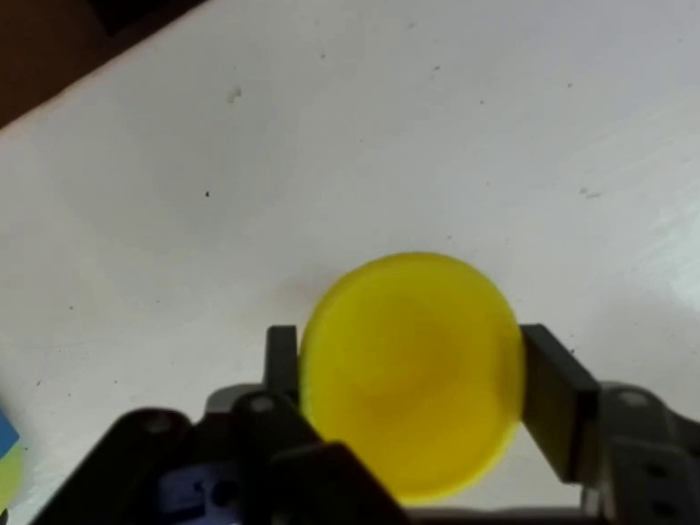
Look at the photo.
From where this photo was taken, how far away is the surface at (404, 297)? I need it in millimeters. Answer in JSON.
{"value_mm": 166}
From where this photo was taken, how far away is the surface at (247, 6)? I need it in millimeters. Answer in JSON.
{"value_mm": 225}
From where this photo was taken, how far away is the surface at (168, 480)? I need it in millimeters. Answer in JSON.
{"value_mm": 105}
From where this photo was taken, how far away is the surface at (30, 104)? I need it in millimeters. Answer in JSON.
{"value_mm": 1080}
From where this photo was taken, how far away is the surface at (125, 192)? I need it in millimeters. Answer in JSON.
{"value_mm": 239}
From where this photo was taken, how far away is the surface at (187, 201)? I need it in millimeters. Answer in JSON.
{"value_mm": 241}
